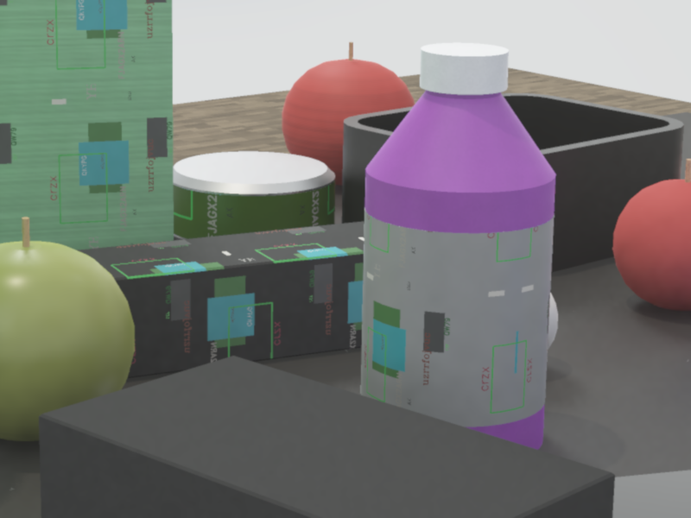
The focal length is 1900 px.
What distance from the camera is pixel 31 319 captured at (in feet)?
2.089

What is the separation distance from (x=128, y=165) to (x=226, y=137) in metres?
4.929

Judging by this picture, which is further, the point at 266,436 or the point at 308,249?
the point at 308,249

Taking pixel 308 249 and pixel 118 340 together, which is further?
pixel 308 249

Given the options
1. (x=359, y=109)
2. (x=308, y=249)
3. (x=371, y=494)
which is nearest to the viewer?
(x=371, y=494)

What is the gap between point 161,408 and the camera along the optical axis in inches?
23.19

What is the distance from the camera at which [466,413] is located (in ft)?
2.128

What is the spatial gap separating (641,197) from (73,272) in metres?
0.290

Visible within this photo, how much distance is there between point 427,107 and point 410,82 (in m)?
6.144

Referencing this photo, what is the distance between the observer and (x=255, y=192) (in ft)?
3.004

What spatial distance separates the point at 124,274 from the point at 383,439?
0.198m

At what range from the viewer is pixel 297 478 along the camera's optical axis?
0.534 m

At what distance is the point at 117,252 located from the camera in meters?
0.765

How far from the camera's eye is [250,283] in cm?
75.4

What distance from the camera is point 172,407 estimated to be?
23.23 inches

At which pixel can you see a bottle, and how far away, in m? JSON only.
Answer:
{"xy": [459, 254], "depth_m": 0.634}

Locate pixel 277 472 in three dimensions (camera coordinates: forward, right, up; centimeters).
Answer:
(53.9, -1.9, -6.1)

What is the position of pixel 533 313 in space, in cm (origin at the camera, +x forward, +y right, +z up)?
(65.2, 6.4, -1.9)
